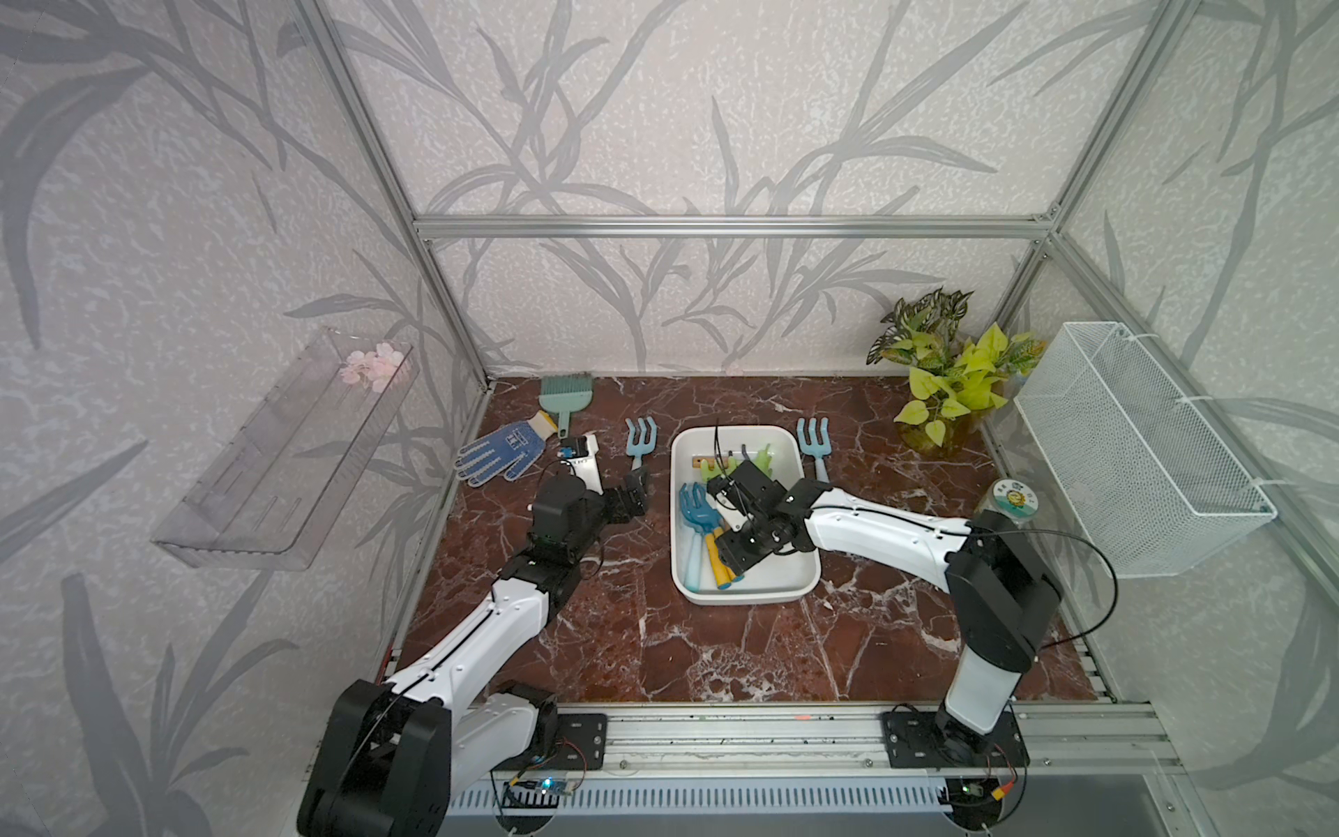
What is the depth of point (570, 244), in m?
1.007
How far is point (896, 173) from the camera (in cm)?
91.3
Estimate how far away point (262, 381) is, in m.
0.666
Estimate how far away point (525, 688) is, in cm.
67.9
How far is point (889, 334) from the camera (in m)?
1.005
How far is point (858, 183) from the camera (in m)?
0.926
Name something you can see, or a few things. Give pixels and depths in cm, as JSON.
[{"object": "pink artificial flowers", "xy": [374, 368], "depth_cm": 78.3}, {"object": "aluminium front rail", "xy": [685, 740], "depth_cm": 76.4}, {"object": "potted green plant", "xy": [952, 378], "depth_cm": 91.1}, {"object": "white wire mesh basket", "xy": [1138, 505], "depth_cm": 94.5}, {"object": "blue dotted work glove", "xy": [518, 444], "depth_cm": 109.9}]
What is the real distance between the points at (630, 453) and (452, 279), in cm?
51.1
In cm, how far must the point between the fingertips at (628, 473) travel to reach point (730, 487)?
21.0
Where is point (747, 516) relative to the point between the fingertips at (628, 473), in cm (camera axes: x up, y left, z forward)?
-4.6, -18.6, -13.0
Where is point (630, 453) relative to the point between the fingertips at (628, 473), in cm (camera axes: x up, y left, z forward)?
2.0, 2.9, 23.2
